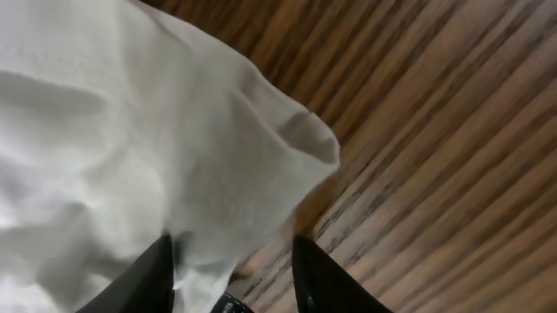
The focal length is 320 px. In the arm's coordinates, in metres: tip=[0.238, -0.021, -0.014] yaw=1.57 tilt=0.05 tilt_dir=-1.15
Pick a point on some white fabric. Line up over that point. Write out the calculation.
White fabric: at (118, 134)
Where the gripper would land: (239, 252)
Error right in the picture ≈ -0.030 m
Error up in the picture ≈ 0.039 m
Picture right, in the arm's axes = (cos(yaw), sin(yaw)) = (cos(1.57), sin(1.57)) = (0.001, 1.000)
Picture up, in the arm's axes = (-sin(yaw), cos(yaw)) = (-1.000, 0.001)
Move = error right × picture right + error up × picture up = -0.030 × (0.001, 1.000) + 0.039 × (-1.000, 0.001) = (-0.039, -0.030) m
New position = tip + move = (0.238, -0.021) + (-0.039, -0.030) = (0.199, -0.051) m
Distance to move = √((-0.039)² + (-0.030)²) = 0.049 m
Lined up already (within 0.02 m)? 0.049 ≥ 0.02, so no
